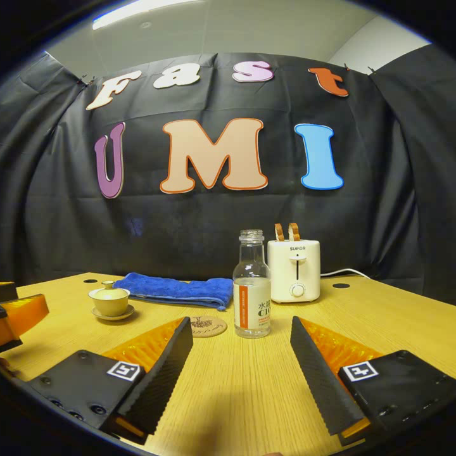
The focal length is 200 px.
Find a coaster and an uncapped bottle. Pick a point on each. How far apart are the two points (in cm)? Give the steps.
Coaster: at (208, 327), depth ≈ 34.8 cm
Uncapped bottle: at (251, 285), depth ≈ 30.7 cm
Gap across the image ≈ 13.9 cm
Depth gap = 34.8 − 30.7 = 4.1 cm
Distance = √(gap across the image² + depth gap²) = √(13.9² + 4.1²) = 14.5 cm
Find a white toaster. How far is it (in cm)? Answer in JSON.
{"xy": [294, 270], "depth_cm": 46.5}
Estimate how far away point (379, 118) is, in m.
0.65
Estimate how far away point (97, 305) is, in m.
0.30
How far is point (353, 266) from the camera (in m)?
0.71
